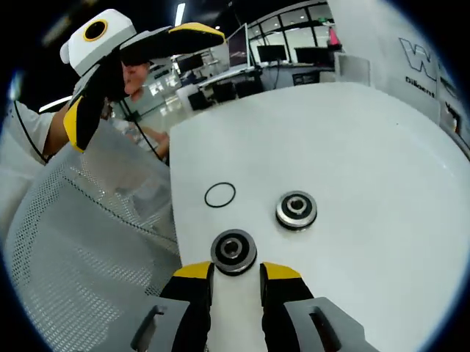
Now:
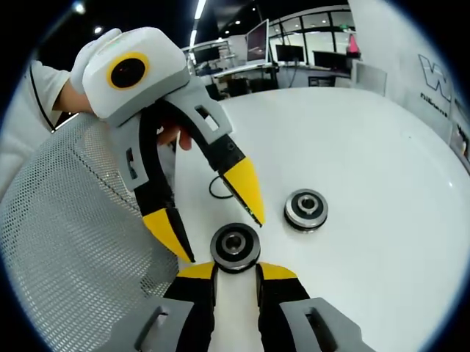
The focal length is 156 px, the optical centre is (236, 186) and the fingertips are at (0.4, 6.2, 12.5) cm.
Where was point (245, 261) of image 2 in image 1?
[243, 263]
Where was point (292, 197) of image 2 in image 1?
[282, 200]
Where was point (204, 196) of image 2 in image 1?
[201, 206]
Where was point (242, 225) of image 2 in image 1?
[238, 231]
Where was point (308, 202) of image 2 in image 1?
[297, 203]
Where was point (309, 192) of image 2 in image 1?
[298, 193]
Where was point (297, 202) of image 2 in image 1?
[287, 204]
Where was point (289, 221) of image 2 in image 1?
[281, 223]
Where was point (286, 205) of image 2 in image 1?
[276, 208]
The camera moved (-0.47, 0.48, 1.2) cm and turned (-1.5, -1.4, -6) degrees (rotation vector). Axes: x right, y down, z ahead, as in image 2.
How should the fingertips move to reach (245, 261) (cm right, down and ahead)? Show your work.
In image 1: (243, 263)
Lens distortion: small
Corrected for the turn = (243, 263) rotated by (1.5, 1.4, 6) degrees = (239, 259)
Shift in x = 239 - 245 = -6 px, too small to triangulate
Estimated depth: about 11.0 cm
Right of the camera: about 0.6 cm
Down from the camera: about 5.8 cm
From the fingertips = (right, down, depth) - fingertips = (0.6, 5.8, 11.0) - (0.4, 6.2, 12.5) = (0.2, -0.4, -1.5) cm
Between the fingers? yes
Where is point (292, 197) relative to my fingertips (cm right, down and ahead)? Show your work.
In image 1: (282, 200)
Lens distortion: small
Corrected for the turn = (282, 200) rotated by (1.5, 1.4, 6) degrees = (285, 201)
Shift in x = 285 - 292 = -7 px, too small to triangulate
Estimated depth: about 14.0 cm
Right of the camera: about 5.2 cm
Down from the camera: about 1.0 cm
From the fingertips = (right, down, depth) - fingertips = (5.2, 1.0, 14.0) - (0.4, 6.2, 12.5) = (4.8, -5.2, 1.5) cm
Between the fingers? no
